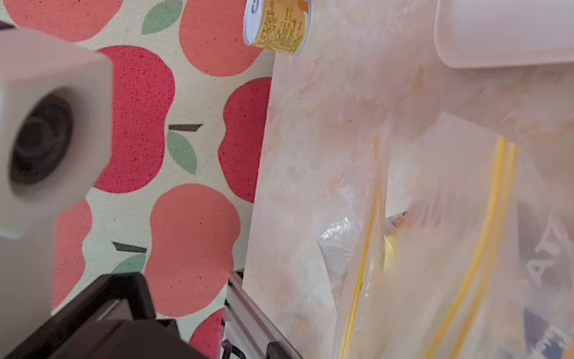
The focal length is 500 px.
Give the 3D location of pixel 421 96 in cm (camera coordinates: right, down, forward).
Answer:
(10.9, -6.2, 38.4)

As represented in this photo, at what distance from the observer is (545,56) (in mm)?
265

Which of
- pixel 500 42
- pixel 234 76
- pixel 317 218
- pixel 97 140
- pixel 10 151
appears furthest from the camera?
pixel 234 76

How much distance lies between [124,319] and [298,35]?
0.52 m

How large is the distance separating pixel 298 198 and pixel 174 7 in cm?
32.9

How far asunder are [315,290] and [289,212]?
0.380ft

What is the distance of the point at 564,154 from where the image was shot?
25.1 centimetres

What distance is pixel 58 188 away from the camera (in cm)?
10.9

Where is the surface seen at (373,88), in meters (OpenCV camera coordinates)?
(0.084, -0.079, 0.455)

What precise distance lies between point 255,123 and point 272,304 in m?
0.28

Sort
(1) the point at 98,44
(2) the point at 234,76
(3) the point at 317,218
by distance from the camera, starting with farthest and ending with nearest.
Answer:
(2) the point at 234,76, (1) the point at 98,44, (3) the point at 317,218

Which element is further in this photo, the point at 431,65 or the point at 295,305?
the point at 295,305

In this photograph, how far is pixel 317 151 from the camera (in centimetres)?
56.0

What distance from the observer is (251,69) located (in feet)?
2.56

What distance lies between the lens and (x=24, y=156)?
99 millimetres

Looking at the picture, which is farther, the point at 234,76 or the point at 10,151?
the point at 234,76

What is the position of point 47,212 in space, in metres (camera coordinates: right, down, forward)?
(-0.044, 0.005, 0.107)

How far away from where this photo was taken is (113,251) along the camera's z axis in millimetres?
754

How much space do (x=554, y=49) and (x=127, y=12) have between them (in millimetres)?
595

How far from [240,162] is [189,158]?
75mm

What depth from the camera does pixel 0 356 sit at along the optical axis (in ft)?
0.43

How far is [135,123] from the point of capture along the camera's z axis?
0.74 meters
